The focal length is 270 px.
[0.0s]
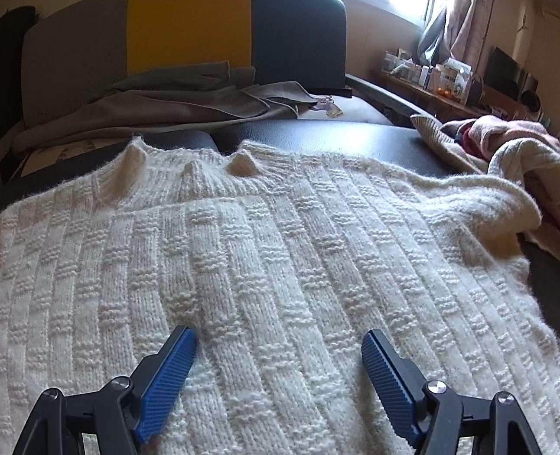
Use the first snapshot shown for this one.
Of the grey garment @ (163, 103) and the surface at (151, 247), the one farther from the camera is the grey garment @ (163, 103).
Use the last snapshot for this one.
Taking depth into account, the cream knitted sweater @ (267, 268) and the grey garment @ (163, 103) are 566 mm apart.
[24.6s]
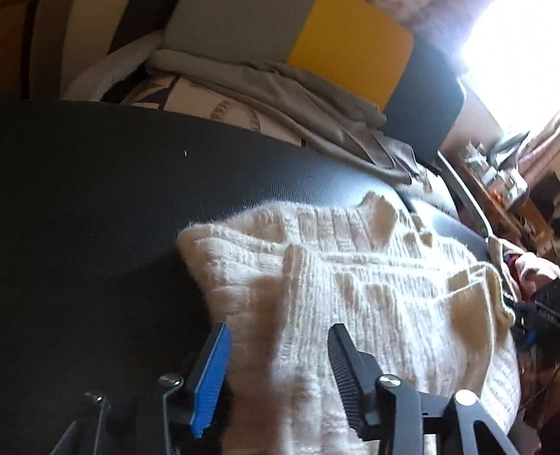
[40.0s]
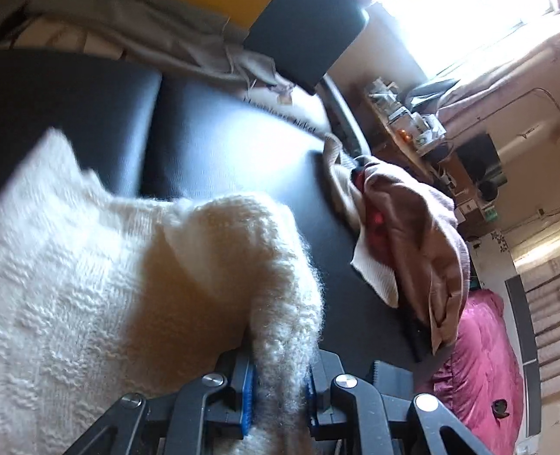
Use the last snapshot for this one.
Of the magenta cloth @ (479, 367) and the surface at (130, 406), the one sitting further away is the magenta cloth @ (479, 367).
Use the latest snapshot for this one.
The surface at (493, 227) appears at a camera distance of 2113 mm.
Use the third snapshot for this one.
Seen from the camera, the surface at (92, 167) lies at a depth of 221 mm.
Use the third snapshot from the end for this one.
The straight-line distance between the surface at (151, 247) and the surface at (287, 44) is 849 mm.
